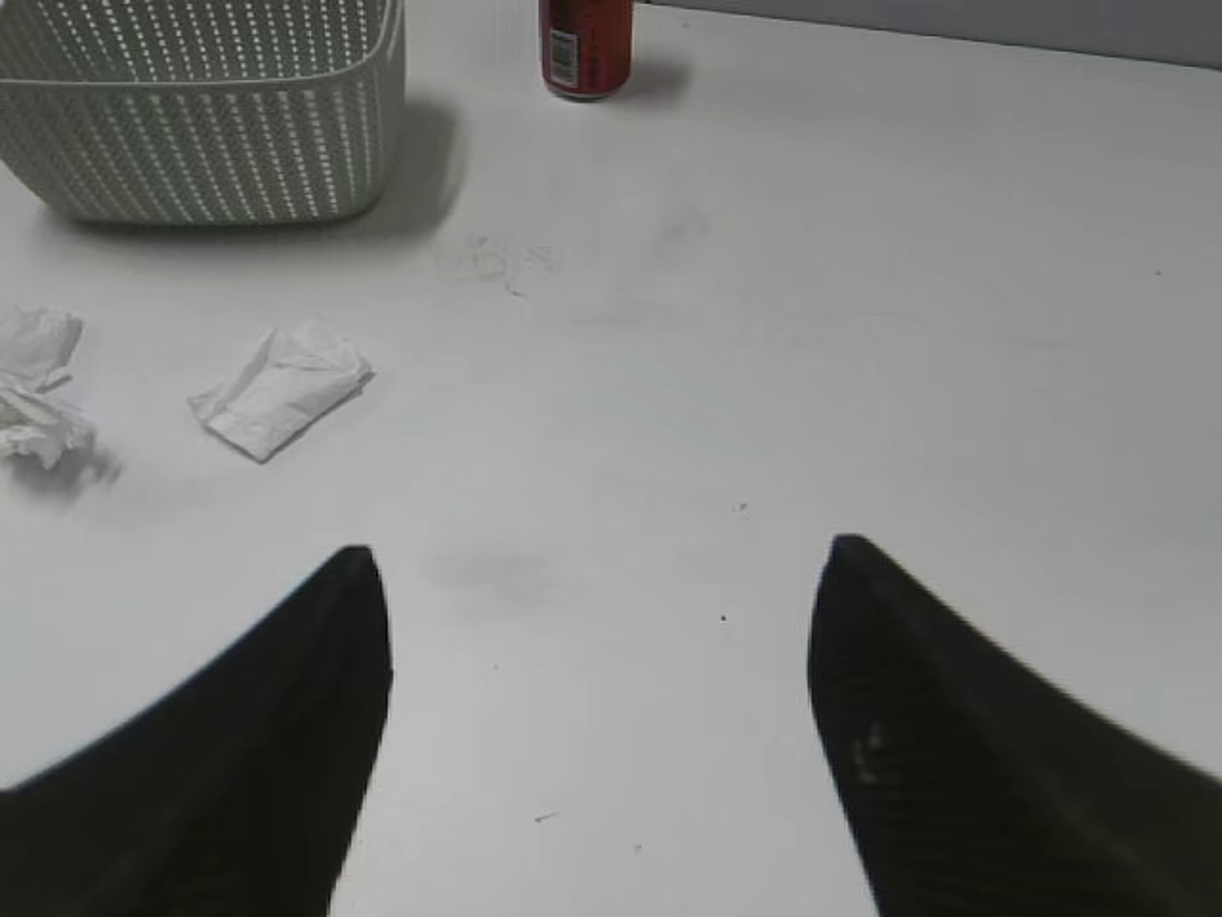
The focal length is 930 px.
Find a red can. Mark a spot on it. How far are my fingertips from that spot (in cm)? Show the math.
Where the fingertips would meet: at (606, 620), depth ≈ 12.1 cm
Red can: at (583, 44), depth ≈ 53.6 cm
Forward = object depth - fingertip depth = 53.6 - 12.1 = 41.5 cm
Right of the fingertips ≈ -1.7 cm
Down from the fingertips ≈ -24.1 cm
Straight-line distance = sqrt(forward^2 + right^2 + down^2) = sqrt(41.5^2 + (-1.7)^2 + (-24.1)^2) = 48.0 cm
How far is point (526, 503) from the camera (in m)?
0.386
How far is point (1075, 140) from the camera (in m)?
0.545
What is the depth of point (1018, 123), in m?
0.555
